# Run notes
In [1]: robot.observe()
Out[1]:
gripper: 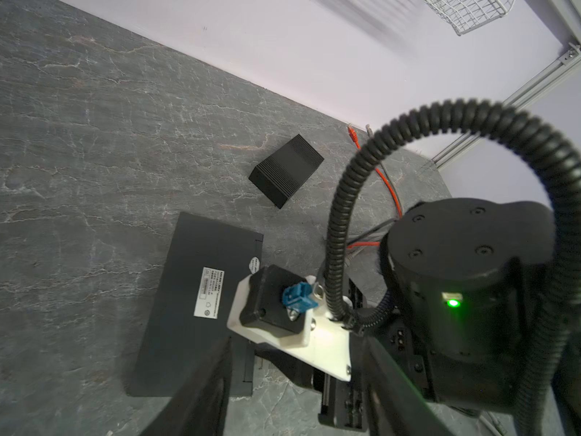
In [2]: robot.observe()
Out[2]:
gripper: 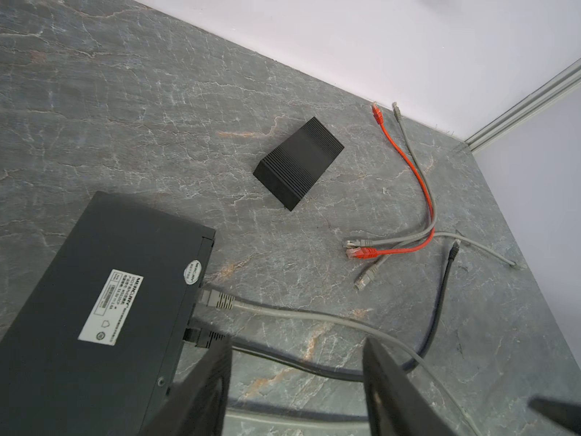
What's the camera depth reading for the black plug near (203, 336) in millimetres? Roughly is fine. 206 millimeters
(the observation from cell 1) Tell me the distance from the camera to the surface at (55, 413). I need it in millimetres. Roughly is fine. 182 millimeters
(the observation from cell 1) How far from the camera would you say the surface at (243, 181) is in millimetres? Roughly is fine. 371 millimeters
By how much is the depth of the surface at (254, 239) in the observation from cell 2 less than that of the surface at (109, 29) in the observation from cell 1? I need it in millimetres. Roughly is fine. 110 millimeters
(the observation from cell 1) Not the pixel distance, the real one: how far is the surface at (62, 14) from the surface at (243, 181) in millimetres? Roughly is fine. 345 millimeters
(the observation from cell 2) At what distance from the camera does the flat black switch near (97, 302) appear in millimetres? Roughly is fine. 178 millimeters
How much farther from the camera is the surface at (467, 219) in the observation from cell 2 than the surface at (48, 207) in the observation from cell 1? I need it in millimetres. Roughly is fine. 280 millimeters
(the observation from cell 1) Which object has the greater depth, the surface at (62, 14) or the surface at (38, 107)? the surface at (62, 14)
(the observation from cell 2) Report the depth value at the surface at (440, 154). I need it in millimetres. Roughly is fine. 589 millimeters
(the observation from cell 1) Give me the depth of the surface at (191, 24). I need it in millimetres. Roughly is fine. 430 millimeters
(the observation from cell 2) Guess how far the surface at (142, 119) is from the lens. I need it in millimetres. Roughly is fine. 276 millimeters
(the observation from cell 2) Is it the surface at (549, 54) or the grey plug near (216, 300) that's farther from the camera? the surface at (549, 54)
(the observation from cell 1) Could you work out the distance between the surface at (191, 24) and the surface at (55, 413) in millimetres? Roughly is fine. 516 millimeters
